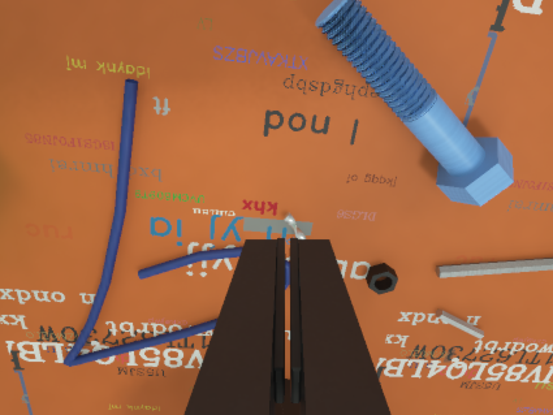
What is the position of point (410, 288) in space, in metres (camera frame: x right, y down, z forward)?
(0.068, 0.040, 0.205)

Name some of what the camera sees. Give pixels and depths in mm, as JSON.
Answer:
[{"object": "bolt", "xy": [418, 104], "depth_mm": 134}, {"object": "hex key", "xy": [539, 263], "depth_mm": 193}, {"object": "nut", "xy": [384, 282], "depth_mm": 200}]

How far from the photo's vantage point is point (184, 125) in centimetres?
15.7

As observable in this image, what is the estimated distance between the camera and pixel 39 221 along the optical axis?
179mm

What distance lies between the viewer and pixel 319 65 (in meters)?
0.145

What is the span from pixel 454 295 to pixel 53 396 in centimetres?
23.0

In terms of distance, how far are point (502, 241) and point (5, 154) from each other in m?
0.223

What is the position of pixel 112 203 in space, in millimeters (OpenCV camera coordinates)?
(-71, -2, 175)

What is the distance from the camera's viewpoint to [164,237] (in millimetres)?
185

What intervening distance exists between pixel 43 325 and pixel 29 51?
0.456 ft

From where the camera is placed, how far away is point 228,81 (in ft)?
0.485

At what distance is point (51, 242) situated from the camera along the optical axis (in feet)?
0.608

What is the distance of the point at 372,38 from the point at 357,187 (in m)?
0.068

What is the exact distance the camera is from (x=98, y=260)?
19.1 centimetres

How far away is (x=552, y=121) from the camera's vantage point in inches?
6.26
